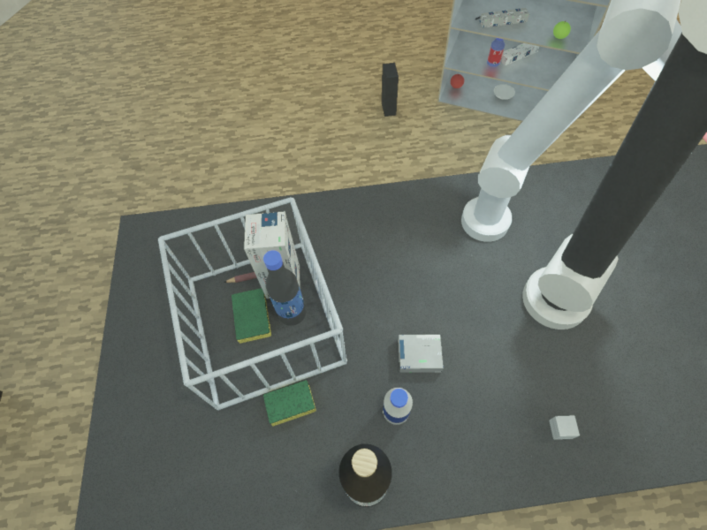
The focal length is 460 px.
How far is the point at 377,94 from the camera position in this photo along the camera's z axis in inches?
90.01

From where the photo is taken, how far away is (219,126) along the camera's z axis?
221.2cm

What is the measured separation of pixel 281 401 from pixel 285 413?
0.02 m

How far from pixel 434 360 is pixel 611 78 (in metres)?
0.55

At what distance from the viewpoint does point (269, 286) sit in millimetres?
846

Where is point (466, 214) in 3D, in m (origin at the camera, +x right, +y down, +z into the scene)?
(0.258, -0.116, 1.059)

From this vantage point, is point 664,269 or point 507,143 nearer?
point 507,143

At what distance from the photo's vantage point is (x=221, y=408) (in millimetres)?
887

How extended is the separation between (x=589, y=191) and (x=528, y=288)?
34.9cm

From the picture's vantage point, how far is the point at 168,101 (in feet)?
7.59

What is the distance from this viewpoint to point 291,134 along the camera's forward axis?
2.17m

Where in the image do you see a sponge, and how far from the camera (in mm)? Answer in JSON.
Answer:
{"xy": [251, 315], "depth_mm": 963}

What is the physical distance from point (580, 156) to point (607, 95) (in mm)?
442

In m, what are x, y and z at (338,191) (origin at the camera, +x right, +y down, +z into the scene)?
(-0.038, -0.183, 1.148)

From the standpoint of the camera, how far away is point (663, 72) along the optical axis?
1.715 ft

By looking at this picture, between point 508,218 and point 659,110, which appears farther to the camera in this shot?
point 508,218

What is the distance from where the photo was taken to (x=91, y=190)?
204.3 cm

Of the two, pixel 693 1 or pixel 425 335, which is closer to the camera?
pixel 693 1

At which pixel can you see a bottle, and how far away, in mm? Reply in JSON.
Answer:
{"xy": [397, 405], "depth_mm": 782}
